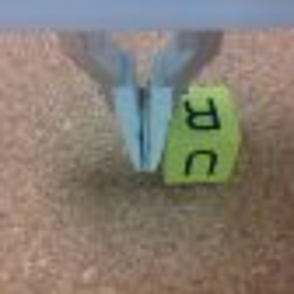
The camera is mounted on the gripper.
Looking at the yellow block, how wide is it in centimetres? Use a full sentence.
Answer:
The physical width of the yellow block comes out to 3.2 cm.
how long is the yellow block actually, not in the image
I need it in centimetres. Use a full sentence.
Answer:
The longest visible dimension of the yellow block is 4.5 cm.
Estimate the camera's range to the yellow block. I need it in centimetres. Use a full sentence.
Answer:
The estimated depth of the yellow block from the camera is 16.3 cm.
